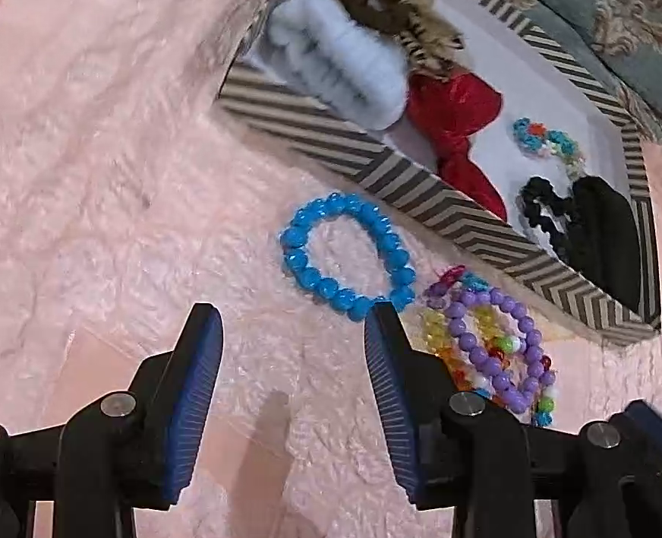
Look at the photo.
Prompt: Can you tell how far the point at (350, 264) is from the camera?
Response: 8.4in

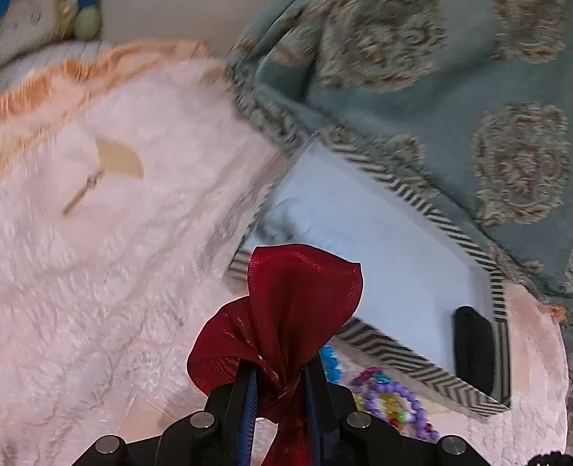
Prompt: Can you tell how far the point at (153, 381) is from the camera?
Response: 6.3in

